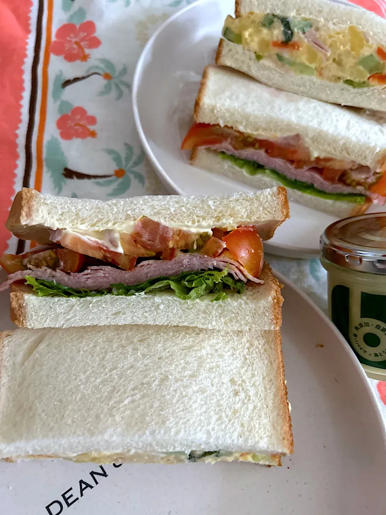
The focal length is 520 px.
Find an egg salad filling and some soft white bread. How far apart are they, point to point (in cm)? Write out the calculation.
Egg salad filling: at (161, 458), depth ~ 22.3 cm
Soft white bread: at (156, 208), depth ~ 22.1 cm
Offset in the image plane ~ 10.6 cm
Depth offset = 22.3 - 22.1 = 0.2 cm
Straight-line distance = sqrt(offset in the image plane**2 + depth offset**2) = sqrt(10.6**2 + 0.2**2) = 10.6 cm
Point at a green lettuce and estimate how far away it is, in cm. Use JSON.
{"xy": [156, 284], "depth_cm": 22.1}
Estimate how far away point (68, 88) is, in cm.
29.4
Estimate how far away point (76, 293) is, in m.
0.22
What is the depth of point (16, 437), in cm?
21.1
